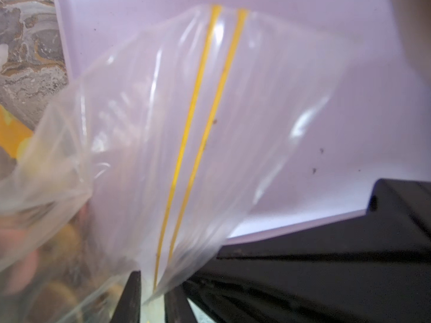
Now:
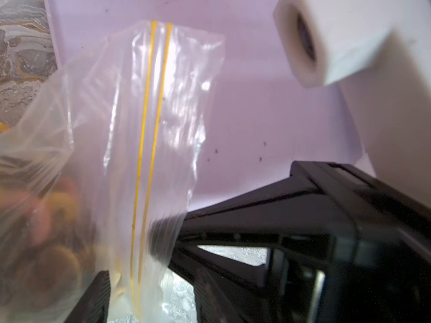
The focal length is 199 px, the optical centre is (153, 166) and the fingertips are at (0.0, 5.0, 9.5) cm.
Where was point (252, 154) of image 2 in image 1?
[305, 164]
